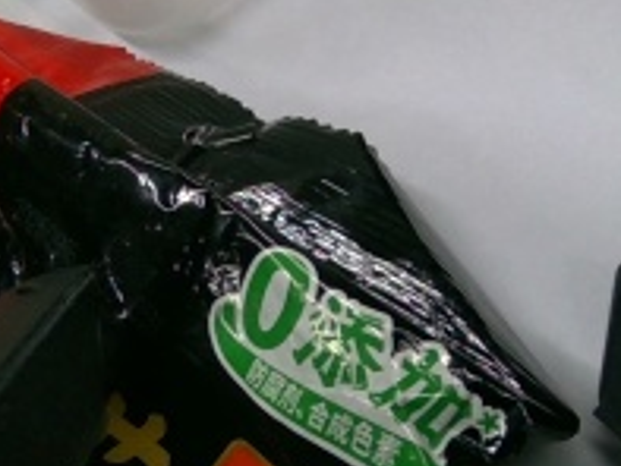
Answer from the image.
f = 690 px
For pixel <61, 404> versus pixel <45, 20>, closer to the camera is pixel <61, 404>.
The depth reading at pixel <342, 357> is 8 cm.
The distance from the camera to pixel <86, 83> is 13 cm.
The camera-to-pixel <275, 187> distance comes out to 10 cm.
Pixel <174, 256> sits 10 cm from the camera.
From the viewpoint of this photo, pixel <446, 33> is 16 cm away.
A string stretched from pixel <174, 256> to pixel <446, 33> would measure 9 cm.
